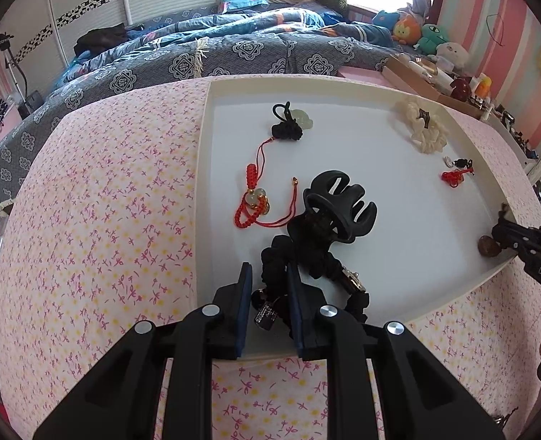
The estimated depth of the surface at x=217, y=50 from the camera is 43.3 centimeters.
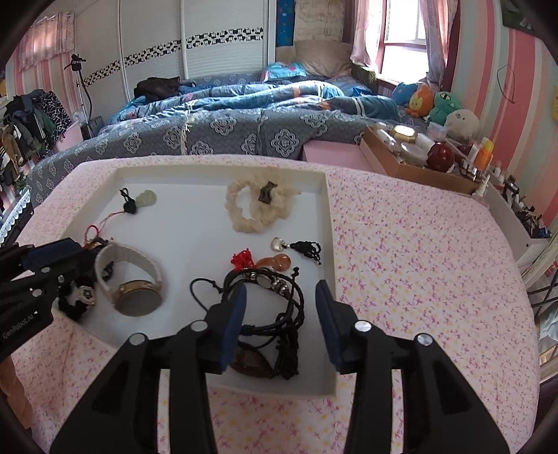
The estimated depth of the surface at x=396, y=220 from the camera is 25.4 centimeters.
